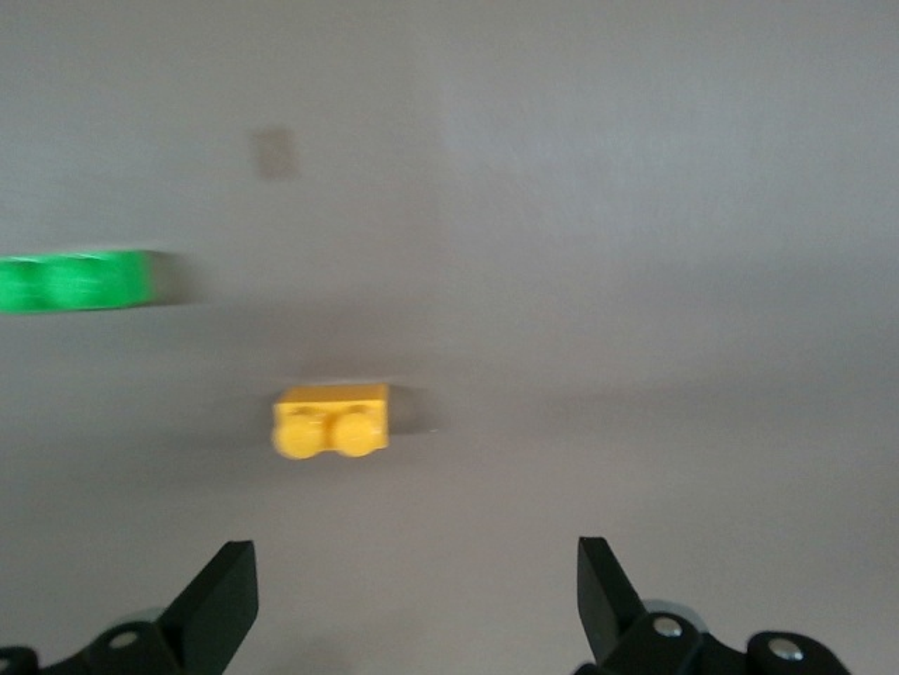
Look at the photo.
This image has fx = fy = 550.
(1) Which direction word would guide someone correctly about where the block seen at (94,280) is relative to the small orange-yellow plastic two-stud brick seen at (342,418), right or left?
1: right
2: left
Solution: 2
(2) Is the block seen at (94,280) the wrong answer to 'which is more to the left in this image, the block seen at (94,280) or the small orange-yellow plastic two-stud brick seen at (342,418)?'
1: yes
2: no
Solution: 2
